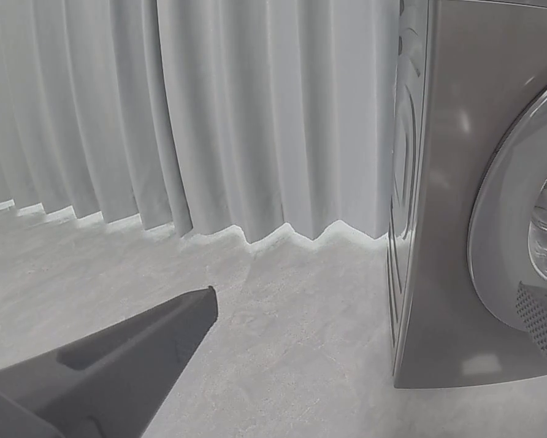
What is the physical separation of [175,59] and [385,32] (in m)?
0.581

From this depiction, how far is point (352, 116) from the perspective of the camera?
0.832 m

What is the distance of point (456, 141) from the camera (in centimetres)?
30.8

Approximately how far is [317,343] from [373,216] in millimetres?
420

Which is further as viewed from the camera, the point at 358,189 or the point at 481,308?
the point at 358,189

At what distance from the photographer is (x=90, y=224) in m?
1.307

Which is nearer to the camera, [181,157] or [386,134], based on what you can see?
[386,134]

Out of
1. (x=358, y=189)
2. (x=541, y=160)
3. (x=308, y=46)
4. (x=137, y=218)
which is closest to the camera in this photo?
(x=541, y=160)

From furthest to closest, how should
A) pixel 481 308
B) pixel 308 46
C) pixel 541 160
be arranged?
pixel 308 46
pixel 481 308
pixel 541 160

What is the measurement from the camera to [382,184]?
2.918 feet

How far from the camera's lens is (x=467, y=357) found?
1.716 ft

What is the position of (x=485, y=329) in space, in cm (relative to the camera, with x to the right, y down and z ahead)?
(34.2, 21.1, 47.1)

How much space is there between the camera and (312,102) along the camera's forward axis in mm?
835

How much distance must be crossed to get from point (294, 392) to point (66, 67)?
3.821 ft

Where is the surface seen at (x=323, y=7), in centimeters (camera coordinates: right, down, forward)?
(10.8, -54.2, 69.8)

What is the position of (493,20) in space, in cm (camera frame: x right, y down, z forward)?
(21.3, -19.0, 22.2)

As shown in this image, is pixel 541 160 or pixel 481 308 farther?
pixel 481 308

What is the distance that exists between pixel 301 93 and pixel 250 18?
9.88 inches

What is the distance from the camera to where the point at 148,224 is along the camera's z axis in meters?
1.199

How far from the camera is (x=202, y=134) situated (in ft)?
3.205

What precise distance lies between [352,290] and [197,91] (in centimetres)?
72.6

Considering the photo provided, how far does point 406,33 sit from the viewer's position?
1.402ft

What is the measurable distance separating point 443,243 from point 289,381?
0.492 meters
